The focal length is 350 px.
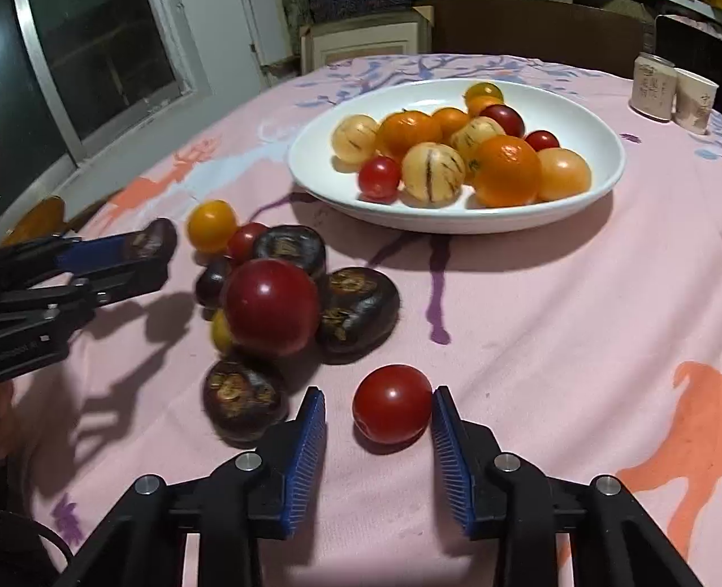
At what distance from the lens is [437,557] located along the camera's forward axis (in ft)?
0.290

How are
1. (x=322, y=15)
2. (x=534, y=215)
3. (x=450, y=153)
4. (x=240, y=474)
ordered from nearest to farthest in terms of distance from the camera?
(x=240, y=474)
(x=534, y=215)
(x=450, y=153)
(x=322, y=15)

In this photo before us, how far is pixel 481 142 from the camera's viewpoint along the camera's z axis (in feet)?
0.636

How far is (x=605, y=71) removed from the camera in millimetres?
829

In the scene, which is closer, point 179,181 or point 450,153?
point 450,153

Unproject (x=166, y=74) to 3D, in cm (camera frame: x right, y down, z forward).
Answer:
(-82.1, -91.6, 107.1)

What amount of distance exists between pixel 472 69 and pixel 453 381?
54.9 cm

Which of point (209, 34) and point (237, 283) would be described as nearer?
point (237, 283)

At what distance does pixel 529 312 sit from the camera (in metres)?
0.151

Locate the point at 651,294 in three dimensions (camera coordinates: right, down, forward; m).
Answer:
(0.152, -0.002, 0.136)

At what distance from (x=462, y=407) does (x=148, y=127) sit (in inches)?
56.85

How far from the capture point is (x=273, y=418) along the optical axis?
0.130m

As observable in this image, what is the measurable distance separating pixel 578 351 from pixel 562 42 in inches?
52.91

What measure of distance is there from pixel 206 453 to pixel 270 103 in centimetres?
50.8

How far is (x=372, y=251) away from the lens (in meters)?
0.202

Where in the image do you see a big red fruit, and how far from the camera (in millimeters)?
(271, 307), 123 millimeters

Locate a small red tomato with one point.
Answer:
(392, 405)

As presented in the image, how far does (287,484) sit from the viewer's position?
0.236ft

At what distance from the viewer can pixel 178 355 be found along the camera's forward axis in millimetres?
177
